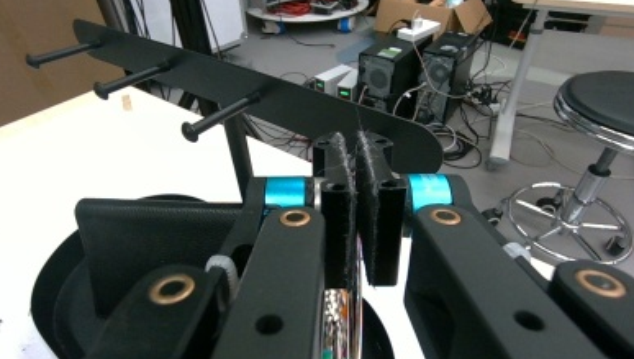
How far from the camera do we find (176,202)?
251mm

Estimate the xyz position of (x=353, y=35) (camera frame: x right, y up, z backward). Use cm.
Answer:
(26.7, 106.6, -263.6)

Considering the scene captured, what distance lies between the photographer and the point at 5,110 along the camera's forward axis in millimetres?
1531

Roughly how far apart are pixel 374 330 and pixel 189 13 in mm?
1259

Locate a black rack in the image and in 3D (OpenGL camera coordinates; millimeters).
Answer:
(244, 89), at (-34, 43, -171)

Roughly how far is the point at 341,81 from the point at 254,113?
1.607 metres

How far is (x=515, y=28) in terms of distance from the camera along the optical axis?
2362 millimetres

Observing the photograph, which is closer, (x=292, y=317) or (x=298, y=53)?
(x=292, y=317)

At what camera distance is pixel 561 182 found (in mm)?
1340

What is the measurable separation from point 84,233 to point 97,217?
1.8 cm

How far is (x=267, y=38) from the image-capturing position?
2.643 meters

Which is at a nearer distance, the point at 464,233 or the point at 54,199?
the point at 464,233

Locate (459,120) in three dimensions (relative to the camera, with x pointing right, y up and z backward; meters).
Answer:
(0.696, 0.288, -1.730)

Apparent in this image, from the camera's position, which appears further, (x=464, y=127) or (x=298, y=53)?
(x=298, y=53)

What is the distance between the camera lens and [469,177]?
1388 millimetres

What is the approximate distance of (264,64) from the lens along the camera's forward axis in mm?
2252

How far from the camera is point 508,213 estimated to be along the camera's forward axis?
1130 mm

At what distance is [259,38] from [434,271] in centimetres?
282.6
